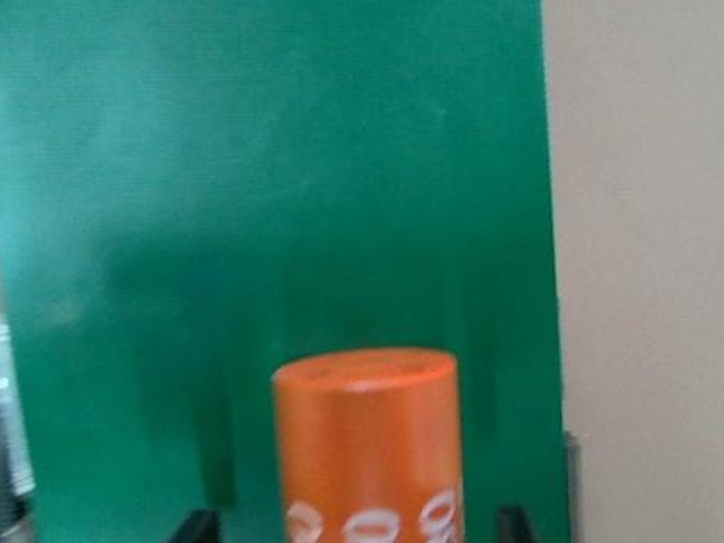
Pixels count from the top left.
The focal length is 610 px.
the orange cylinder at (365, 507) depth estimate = 123 mm
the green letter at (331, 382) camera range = Green letter not found
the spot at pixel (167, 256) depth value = 160 mm
